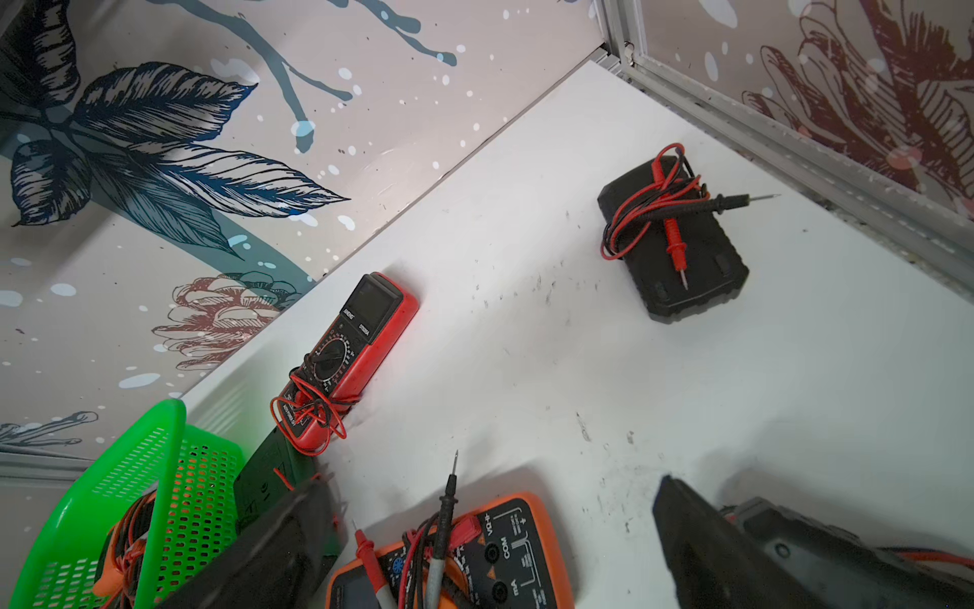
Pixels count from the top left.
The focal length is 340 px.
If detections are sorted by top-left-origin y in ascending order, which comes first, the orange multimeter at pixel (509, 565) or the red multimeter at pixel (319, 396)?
the red multimeter
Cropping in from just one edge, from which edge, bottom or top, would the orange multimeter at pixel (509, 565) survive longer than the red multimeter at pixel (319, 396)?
top
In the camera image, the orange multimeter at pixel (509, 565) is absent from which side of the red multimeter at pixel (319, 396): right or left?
left
